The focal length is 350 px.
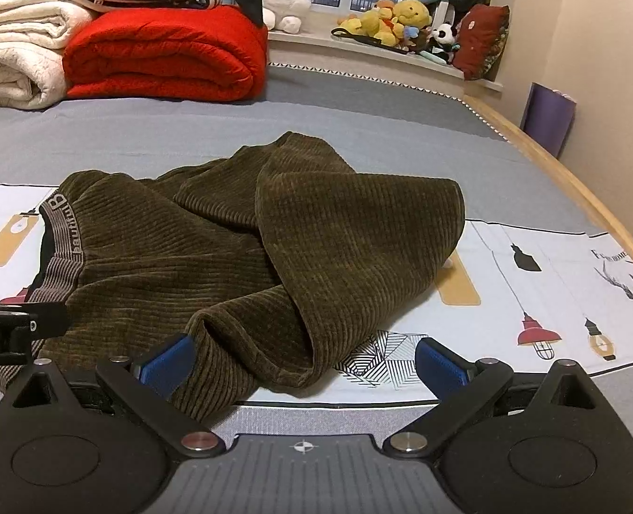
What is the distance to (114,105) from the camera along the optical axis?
0.752 meters

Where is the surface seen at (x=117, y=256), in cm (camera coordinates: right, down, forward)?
(-23.7, 0.0, 37.4)

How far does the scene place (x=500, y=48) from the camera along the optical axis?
1201mm

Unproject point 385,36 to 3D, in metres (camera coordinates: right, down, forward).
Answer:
(0.313, -0.984, 1.335)

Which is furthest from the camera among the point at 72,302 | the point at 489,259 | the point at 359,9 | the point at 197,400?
the point at 359,9

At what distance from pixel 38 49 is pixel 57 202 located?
718 mm

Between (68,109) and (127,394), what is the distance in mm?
995

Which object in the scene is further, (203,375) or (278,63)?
(278,63)

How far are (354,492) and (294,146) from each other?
59.2 centimetres

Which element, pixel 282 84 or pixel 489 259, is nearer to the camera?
pixel 489 259

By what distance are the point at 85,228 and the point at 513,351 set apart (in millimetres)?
551

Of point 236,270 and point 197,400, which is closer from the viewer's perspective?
point 197,400

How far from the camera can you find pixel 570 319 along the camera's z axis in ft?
1.339

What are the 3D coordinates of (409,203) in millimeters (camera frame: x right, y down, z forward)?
(108, -61, 395)

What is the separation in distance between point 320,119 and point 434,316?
607 millimetres

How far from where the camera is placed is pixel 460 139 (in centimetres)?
90.5

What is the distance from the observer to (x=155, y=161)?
550 millimetres

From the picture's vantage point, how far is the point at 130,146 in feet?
1.931

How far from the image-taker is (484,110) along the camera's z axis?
121.8 cm

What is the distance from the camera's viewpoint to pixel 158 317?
323mm

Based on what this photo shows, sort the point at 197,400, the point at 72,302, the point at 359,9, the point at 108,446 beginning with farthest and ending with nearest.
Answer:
the point at 359,9 > the point at 72,302 > the point at 197,400 > the point at 108,446

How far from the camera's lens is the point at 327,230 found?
1.274 ft

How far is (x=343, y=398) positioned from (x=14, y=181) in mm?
639
